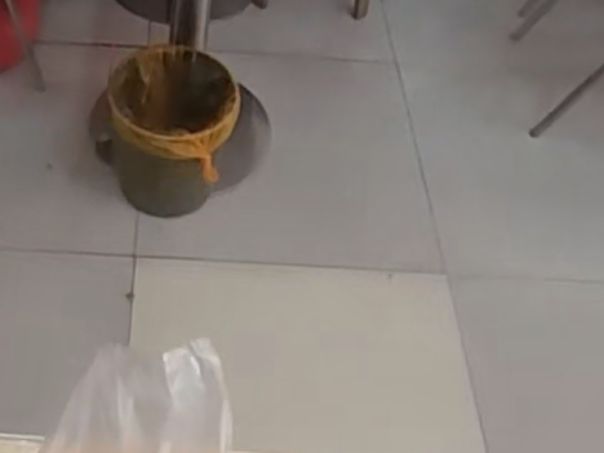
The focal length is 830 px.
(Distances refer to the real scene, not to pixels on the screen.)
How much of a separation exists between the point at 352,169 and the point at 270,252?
30.8 centimetres

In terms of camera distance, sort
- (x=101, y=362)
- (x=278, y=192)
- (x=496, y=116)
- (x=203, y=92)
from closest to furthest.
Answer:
(x=101, y=362) → (x=203, y=92) → (x=278, y=192) → (x=496, y=116)

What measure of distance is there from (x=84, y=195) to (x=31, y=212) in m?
0.11

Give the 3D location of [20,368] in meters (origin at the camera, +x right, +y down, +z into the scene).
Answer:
(-0.537, 0.272, 1.561)

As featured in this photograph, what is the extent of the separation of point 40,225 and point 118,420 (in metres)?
1.10

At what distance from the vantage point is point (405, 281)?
161.9cm

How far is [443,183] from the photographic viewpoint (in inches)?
71.75

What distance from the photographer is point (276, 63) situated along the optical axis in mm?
1957

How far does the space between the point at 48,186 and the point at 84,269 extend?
0.748 ft

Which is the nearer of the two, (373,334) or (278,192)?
(373,334)

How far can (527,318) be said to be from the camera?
5.289 ft

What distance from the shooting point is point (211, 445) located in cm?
58.5

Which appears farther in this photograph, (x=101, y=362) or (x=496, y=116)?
(x=496, y=116)

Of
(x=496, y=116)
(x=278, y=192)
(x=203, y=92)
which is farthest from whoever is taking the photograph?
(x=496, y=116)

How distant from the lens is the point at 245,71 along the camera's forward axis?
1.92m

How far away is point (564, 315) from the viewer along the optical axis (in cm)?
163.4

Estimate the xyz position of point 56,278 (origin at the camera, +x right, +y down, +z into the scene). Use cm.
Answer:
(-46.2, 9.9, 153.6)

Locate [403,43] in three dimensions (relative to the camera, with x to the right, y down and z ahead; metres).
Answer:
(0.243, -0.445, 2.036)

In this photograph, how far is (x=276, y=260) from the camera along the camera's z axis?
1632mm

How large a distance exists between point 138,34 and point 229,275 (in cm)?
71.1

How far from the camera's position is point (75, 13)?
2023 mm

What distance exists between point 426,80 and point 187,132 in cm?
74.6

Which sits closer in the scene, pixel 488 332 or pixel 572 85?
pixel 488 332
